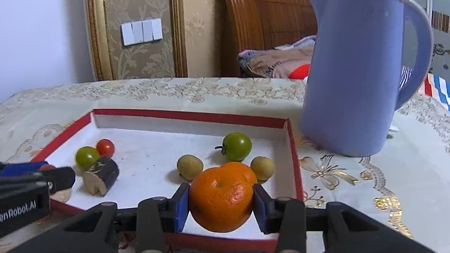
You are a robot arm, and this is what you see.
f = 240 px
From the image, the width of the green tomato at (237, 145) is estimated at 3.6cm.
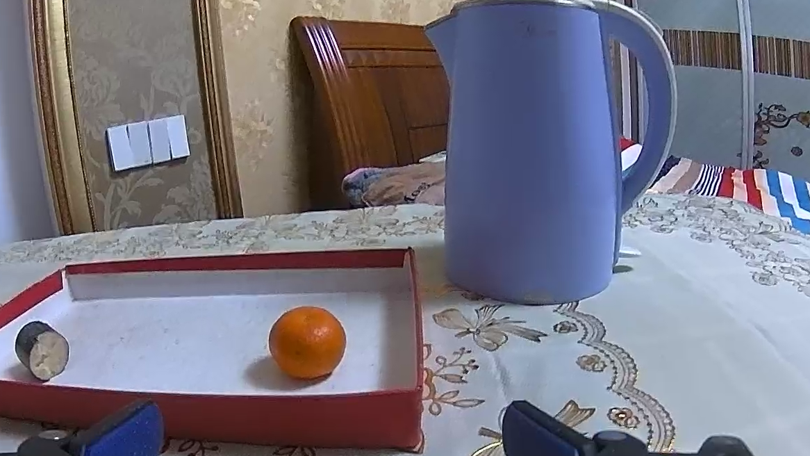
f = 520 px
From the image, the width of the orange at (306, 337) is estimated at 4.5cm.
